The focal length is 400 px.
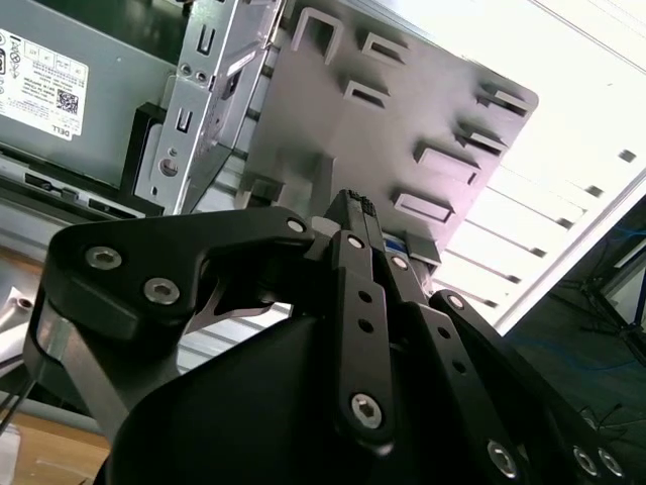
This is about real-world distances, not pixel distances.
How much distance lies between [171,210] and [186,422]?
0.569 feet

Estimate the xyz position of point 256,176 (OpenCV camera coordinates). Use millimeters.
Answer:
(-62, -61, 380)

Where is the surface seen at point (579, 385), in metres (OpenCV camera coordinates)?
(1.119, 0.630, 1.715)

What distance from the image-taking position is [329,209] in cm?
16.6

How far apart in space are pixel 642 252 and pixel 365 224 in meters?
1.451

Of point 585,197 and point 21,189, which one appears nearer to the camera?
point 21,189

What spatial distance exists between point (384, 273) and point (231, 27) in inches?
4.84

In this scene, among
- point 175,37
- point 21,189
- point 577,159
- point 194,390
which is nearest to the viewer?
point 194,390

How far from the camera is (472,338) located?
0.109 m

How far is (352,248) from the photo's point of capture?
119 millimetres

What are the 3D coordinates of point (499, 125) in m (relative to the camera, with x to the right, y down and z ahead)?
(0.154, -0.100, 0.346)

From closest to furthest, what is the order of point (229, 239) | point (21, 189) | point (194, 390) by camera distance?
point (194, 390) → point (229, 239) → point (21, 189)

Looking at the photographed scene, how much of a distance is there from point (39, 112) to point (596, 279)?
5.141ft

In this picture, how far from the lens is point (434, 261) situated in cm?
37.8

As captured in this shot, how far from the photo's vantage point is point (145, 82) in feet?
0.629

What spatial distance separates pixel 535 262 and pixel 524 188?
9.3 centimetres

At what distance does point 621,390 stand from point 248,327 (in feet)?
6.398

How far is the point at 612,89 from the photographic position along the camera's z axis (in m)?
0.333

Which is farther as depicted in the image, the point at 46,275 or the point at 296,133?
the point at 296,133

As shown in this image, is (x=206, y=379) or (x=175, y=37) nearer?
(x=206, y=379)

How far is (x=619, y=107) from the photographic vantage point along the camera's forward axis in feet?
1.118

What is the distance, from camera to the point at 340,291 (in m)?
0.093

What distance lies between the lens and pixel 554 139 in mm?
358
